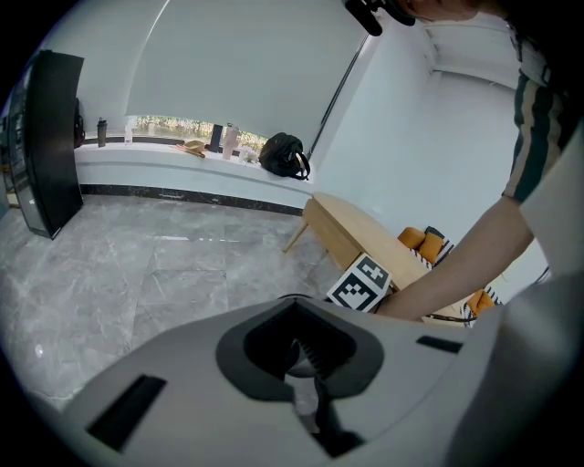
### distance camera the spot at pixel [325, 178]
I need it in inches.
Approximately 51.4 in.

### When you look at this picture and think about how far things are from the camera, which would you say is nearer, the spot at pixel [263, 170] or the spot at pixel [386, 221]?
The spot at pixel [263, 170].

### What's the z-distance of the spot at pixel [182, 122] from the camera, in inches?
Approximately 29.5 in.

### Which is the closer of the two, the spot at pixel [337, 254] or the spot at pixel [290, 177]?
The spot at pixel [337, 254].

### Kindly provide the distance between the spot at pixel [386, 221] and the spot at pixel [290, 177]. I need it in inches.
Approximately 52.2 in.

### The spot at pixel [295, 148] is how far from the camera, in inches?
Approximately 37.2 in.

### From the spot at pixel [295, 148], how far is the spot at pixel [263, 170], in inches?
Approximately 12.0 in.

